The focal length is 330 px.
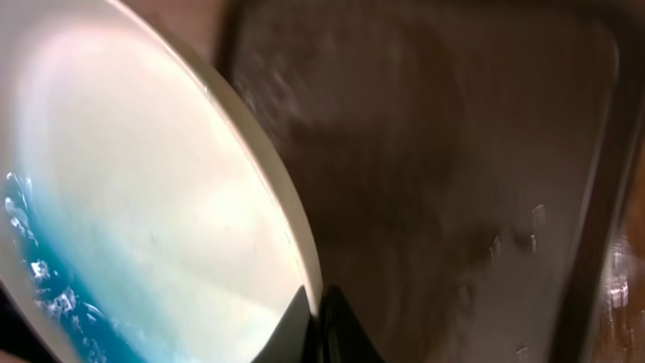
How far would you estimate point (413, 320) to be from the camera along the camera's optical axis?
240 millimetres

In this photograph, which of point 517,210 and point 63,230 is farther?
point 517,210

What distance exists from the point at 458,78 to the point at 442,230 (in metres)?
0.112

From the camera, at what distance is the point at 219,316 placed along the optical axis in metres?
0.111

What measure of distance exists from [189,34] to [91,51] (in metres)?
0.206

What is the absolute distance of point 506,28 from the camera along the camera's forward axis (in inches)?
9.15

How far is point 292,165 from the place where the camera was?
25.9cm

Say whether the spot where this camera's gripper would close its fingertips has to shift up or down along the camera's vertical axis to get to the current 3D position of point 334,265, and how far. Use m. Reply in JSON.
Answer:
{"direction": "down", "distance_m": 0.031}

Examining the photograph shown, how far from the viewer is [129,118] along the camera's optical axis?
103 mm

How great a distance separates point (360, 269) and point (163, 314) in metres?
0.157

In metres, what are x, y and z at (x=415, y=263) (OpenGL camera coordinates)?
(0.071, -0.061, -0.240)

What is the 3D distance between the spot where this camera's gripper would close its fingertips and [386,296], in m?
0.166

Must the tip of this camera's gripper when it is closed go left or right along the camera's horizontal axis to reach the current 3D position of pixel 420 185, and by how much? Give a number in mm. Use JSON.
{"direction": "right", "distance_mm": 75}

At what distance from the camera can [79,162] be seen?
0.382 feet

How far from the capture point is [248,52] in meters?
0.268

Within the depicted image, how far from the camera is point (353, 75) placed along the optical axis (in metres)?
0.252

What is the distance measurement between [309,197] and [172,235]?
15.2 centimetres

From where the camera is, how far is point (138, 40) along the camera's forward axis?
92 millimetres

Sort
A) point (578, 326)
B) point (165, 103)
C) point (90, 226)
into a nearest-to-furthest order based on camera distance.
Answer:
point (165, 103), point (90, 226), point (578, 326)

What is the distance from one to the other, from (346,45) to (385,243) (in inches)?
6.08

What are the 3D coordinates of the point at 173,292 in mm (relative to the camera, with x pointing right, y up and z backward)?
(-52, -40, -116)

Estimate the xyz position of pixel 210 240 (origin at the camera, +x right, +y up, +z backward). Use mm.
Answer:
(-35, -19, -106)

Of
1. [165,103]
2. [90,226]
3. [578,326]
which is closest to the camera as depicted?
[165,103]

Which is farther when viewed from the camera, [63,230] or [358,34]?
[358,34]

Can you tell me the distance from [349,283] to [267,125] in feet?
0.458

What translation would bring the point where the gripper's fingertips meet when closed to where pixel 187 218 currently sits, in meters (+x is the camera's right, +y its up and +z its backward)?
(-0.043, 0.022, -0.012)
